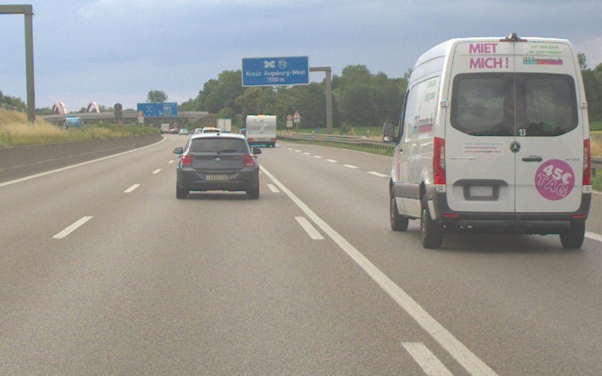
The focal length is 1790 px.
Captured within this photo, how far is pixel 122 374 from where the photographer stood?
11.0m

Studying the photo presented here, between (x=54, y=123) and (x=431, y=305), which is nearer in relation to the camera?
(x=431, y=305)

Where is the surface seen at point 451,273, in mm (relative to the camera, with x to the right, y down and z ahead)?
(1558, 886, 18688)

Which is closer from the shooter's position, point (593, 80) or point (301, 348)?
point (301, 348)

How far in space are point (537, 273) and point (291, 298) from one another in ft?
12.5

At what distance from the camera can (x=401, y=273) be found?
732 inches

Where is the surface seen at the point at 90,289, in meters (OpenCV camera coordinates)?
(-1.96, 0.93, 16.62)

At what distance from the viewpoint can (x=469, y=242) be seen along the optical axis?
2124 cm

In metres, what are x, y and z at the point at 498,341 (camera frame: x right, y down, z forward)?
(1.40, 1.08, 12.83)

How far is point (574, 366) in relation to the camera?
11.4 metres

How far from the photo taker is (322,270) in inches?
747

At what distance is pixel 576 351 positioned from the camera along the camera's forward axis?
12.3 m

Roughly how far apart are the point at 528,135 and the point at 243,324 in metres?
7.63

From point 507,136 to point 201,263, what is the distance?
12.6 feet

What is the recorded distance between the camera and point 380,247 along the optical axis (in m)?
22.4

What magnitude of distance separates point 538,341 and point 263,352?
206 cm

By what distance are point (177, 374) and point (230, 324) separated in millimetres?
2824

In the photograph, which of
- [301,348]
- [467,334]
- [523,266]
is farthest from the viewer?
[523,266]

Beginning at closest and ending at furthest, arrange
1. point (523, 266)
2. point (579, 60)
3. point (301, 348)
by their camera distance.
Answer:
point (301, 348), point (523, 266), point (579, 60)

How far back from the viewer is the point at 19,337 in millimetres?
12876

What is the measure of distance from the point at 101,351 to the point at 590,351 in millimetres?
3419

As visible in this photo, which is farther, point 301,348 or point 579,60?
point 579,60

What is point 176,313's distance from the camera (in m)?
14.5
